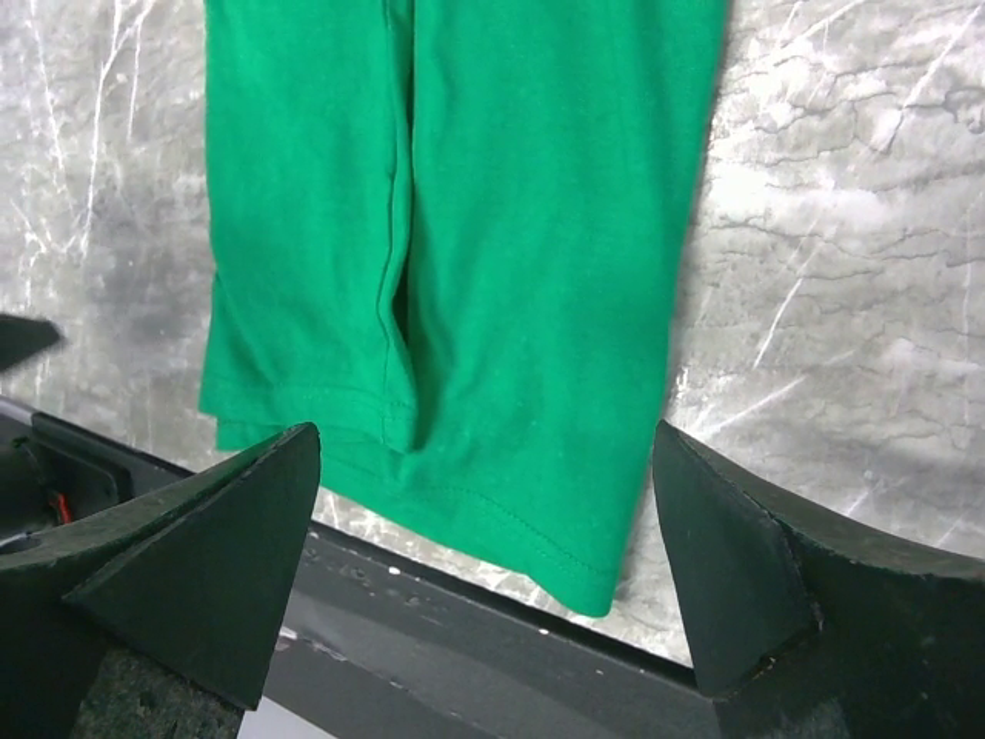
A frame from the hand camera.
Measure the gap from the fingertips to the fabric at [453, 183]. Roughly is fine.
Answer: about 12 cm
